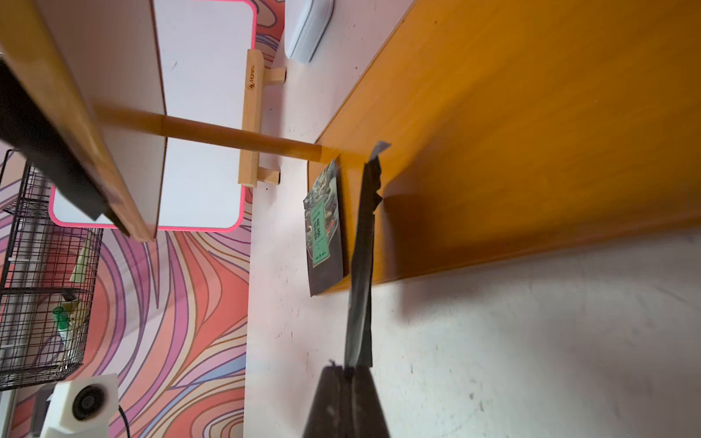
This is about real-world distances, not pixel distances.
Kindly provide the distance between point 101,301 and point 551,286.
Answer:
Approximately 72.9 centimetres.
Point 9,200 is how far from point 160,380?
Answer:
Approximately 40.9 centimetres.
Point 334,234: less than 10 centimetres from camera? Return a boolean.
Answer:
False
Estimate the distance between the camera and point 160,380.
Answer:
Approximately 57.9 centimetres.
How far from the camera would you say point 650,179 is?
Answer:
Approximately 6.9 centimetres.
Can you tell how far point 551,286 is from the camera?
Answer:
Approximately 9.6 centimetres.
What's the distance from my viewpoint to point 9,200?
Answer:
Approximately 52.9 centimetres.
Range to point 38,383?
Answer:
Approximately 46.9 centimetres.
